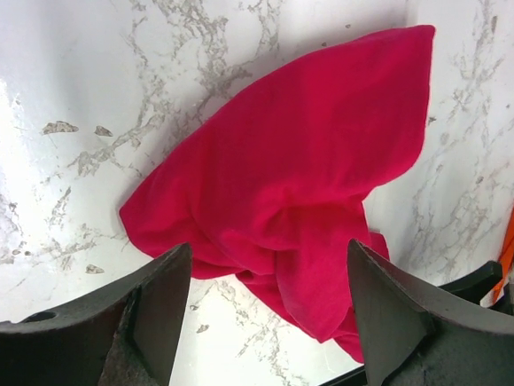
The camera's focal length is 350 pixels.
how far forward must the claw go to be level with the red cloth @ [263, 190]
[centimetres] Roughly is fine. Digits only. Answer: 6
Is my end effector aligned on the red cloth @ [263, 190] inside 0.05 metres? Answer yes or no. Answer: yes
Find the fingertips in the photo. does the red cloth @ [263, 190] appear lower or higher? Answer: higher
